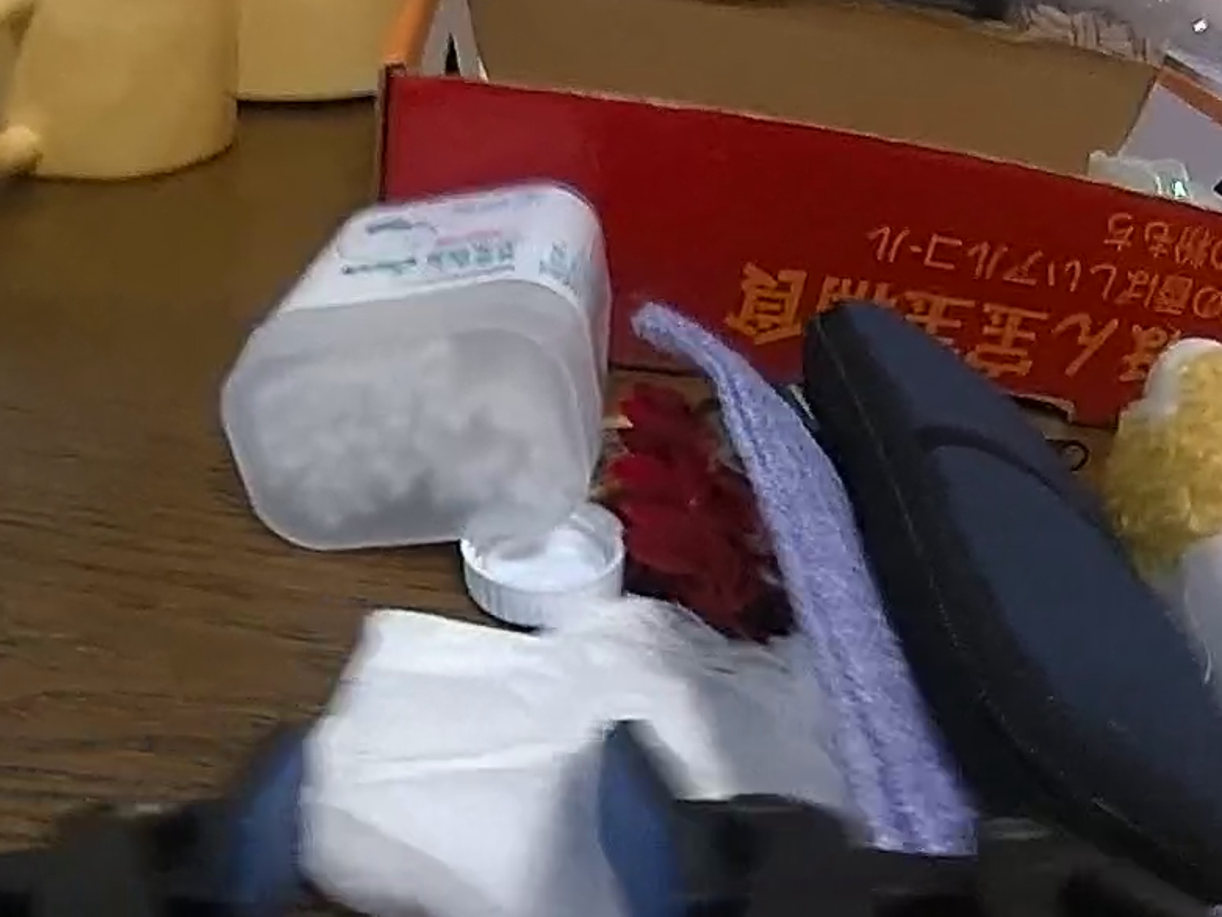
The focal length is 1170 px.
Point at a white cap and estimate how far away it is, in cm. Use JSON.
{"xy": [534, 582], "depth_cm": 19.7}
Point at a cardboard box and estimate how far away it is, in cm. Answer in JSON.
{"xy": [778, 152], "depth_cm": 24.8}
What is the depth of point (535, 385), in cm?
19.8
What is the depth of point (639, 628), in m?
0.187
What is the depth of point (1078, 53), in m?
0.430
